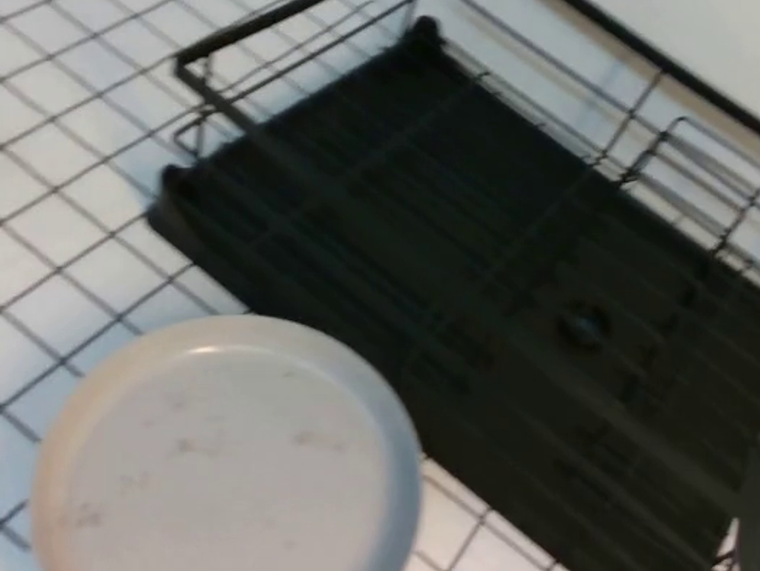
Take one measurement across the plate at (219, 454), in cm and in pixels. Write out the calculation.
True size ≈ 19.4 cm
Opposite edges: (39, 452), (420, 452)
Size in pixels = 420 - 39 = 381 px
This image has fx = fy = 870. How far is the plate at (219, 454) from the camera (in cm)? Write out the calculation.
Depth = focal length × true size / size in pixels = 870 × 19.4 / 381 = 44.3 cm
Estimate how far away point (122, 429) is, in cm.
45.6
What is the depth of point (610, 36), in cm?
70.7
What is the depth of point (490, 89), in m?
0.767
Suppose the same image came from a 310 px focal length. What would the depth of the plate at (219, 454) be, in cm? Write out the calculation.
Depth = focal length × true size / size in pixels = 310 × 19.4 / 381 = 15.8 cm
